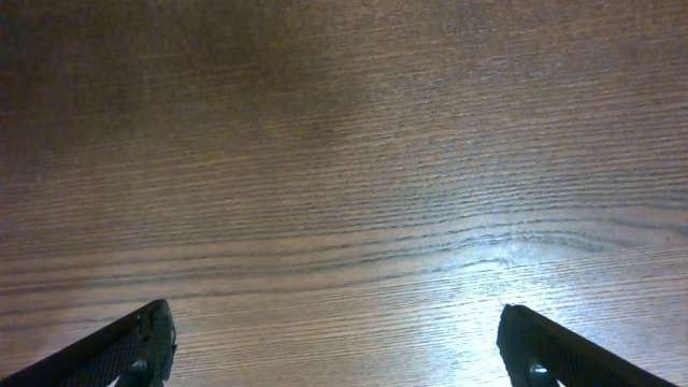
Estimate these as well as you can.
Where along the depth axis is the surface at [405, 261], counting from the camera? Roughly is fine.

0.17 m

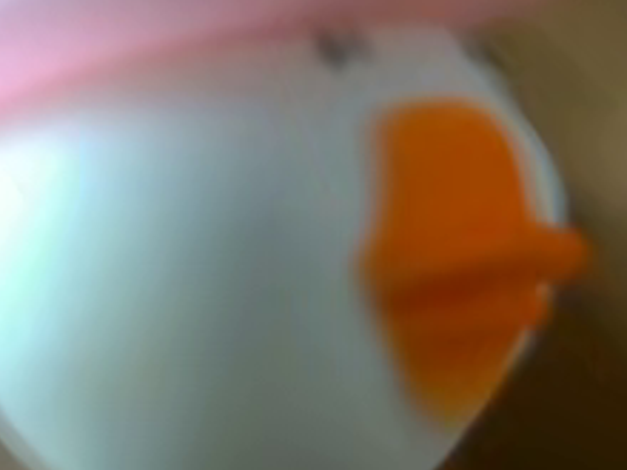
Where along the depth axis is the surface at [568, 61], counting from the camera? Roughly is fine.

0.26 m

